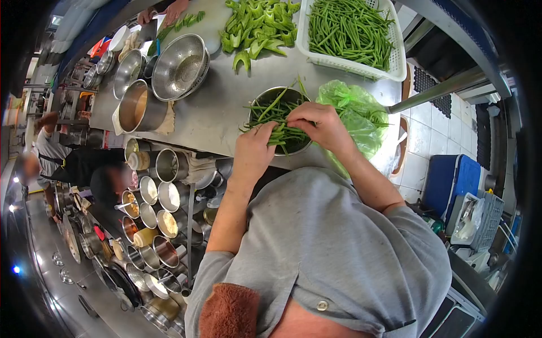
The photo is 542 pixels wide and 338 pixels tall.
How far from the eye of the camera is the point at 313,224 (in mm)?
234

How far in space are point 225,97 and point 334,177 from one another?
1.279ft

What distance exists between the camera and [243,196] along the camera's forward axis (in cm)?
33.1

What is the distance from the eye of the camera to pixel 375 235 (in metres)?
0.178

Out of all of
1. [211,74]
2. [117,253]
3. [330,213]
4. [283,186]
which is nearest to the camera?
[330,213]

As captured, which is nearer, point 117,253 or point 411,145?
point 117,253

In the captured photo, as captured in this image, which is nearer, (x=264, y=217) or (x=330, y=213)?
(x=330, y=213)

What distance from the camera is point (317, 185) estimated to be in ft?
1.093

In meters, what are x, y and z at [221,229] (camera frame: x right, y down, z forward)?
(-0.090, 0.127, 0.351)

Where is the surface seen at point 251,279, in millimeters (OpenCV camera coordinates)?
(-16, 143, 196)

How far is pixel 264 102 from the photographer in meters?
0.424

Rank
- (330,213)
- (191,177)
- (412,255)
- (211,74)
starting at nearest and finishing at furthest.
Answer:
(412,255) → (330,213) → (211,74) → (191,177)

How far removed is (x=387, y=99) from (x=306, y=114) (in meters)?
0.334

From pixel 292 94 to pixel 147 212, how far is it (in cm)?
73.9

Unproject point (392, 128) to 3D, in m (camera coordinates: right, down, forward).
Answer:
(0.374, -0.123, 0.386)

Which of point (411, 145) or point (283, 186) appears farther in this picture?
point (411, 145)

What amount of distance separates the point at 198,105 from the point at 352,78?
491 mm

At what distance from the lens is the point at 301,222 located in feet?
0.787

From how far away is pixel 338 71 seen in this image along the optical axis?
0.415m

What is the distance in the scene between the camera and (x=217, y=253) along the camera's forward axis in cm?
33.6

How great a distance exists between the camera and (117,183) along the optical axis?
64.3 centimetres

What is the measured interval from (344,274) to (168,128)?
64.1 centimetres

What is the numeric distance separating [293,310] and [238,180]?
0.787 feet
